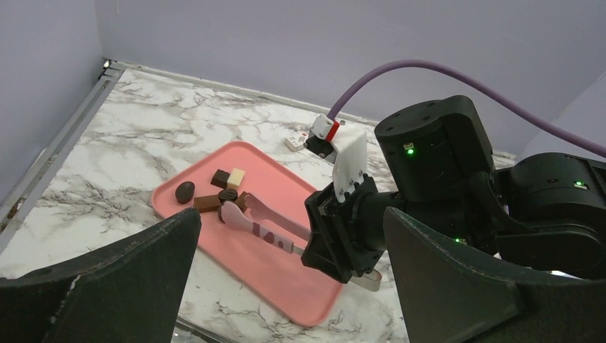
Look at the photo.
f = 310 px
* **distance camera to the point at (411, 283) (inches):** 4
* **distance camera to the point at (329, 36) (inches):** 27
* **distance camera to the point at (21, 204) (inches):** 16
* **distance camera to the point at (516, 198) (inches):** 9
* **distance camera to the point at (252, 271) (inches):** 17
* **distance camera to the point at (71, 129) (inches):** 20
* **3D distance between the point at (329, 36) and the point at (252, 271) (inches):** 20
